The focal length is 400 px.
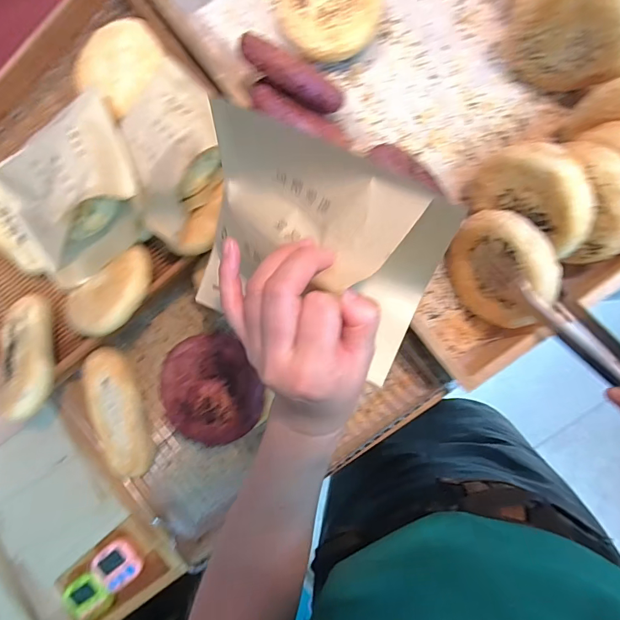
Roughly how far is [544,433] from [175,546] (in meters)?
1.234

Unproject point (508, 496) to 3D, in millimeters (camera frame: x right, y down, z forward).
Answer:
(200, 188, 406)

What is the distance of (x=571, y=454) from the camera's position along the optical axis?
50.41 inches

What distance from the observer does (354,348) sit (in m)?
0.235

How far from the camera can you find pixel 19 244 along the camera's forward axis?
18.53 inches

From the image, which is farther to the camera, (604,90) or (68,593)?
(68,593)

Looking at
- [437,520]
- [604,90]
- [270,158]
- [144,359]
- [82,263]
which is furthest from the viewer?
[144,359]

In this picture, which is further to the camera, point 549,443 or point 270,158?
point 549,443

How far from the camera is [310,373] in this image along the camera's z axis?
0.209 meters

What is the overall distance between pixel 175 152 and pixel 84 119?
0.119m

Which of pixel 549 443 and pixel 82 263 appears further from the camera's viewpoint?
pixel 549 443

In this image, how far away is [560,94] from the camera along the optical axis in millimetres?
450

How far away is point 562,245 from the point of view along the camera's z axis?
38.2 centimetres

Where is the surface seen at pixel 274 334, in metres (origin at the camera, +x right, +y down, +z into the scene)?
(-0.018, 0.013, 0.211)

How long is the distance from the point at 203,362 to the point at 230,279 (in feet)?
0.685

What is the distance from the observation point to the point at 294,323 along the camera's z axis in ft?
0.698

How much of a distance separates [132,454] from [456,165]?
1.667 feet

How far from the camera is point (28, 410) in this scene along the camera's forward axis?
43.6cm

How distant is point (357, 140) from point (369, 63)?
91mm

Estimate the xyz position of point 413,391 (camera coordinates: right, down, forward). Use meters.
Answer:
(0.123, 0.097, 0.477)

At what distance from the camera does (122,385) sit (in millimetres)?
479

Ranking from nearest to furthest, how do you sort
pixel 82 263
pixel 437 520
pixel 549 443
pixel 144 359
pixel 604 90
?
pixel 437 520
pixel 604 90
pixel 82 263
pixel 144 359
pixel 549 443

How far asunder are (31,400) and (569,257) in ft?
1.930
